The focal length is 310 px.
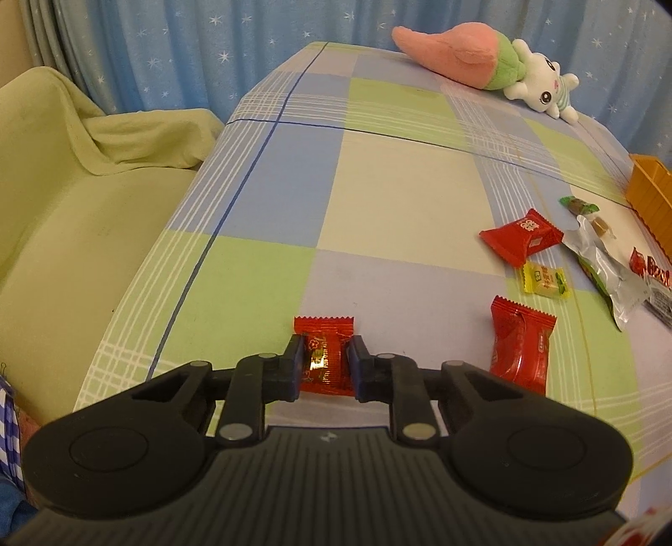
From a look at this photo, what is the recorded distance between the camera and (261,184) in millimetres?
259

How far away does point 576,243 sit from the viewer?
0.225m

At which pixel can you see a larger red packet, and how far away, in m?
[521,346], 0.149 m

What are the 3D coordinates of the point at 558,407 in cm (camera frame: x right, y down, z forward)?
(5.8, 3.6, 5.7)

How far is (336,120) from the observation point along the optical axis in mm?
332

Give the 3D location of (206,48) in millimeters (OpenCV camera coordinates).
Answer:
(-328, -587, 653)

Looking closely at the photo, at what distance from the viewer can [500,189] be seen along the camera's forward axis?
28.0 cm

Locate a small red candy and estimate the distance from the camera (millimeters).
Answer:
(323,360), 146 millimeters

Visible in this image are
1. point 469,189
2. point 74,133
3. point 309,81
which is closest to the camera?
point 469,189

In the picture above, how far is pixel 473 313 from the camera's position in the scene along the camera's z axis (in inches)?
7.65

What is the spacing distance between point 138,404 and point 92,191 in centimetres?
100.5

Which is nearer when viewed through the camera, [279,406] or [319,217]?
[279,406]

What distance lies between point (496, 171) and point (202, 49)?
0.804 metres

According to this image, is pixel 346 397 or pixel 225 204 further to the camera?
pixel 225 204

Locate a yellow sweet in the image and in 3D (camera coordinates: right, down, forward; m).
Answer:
(545, 280), at (0.167, 0.011, 0.199)

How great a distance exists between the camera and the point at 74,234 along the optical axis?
64.8cm

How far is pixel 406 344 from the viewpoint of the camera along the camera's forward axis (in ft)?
0.590

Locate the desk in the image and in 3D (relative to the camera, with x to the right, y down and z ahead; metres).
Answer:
(378,189), at (0.043, -0.066, 0.263)

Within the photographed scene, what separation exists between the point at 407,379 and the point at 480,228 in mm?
201

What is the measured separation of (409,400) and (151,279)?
192mm

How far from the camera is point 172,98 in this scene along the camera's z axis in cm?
80.7
